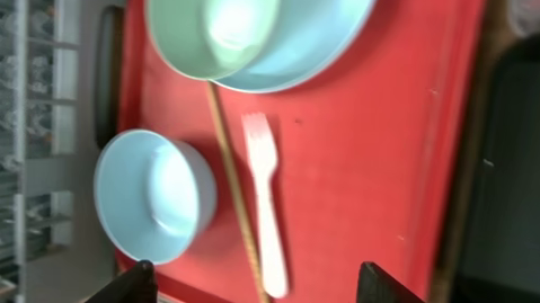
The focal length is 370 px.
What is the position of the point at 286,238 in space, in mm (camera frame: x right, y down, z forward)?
(14, 74, 313)

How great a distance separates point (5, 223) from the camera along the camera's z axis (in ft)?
1.364

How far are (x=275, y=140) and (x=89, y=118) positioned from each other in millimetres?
189

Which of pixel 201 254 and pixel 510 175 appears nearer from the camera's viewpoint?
pixel 510 175

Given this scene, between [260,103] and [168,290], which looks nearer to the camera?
[260,103]

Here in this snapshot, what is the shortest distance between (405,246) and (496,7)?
172 millimetres

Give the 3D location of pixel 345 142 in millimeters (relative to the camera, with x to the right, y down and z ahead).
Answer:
(58, -7, 285)

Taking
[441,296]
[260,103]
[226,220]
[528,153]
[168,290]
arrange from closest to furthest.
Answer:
[528,153] < [441,296] < [260,103] < [226,220] < [168,290]

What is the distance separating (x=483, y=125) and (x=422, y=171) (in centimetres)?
4.9

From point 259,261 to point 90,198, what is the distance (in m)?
0.187

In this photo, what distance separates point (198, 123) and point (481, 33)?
0.764 feet

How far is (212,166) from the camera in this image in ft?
1.107

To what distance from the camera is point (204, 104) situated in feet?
1.101

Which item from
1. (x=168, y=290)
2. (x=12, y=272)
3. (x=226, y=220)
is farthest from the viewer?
(x=12, y=272)

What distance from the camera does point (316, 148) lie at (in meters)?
0.295

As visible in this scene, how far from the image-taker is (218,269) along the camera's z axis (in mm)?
345

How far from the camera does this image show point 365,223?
0.931 ft

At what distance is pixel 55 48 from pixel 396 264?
33.8 centimetres

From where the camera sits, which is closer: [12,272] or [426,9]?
[426,9]

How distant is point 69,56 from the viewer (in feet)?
1.071

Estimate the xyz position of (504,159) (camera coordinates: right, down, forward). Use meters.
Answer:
(0.153, 0.005, 0.243)

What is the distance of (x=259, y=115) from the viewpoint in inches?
12.26

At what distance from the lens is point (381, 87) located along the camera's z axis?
0.270 meters
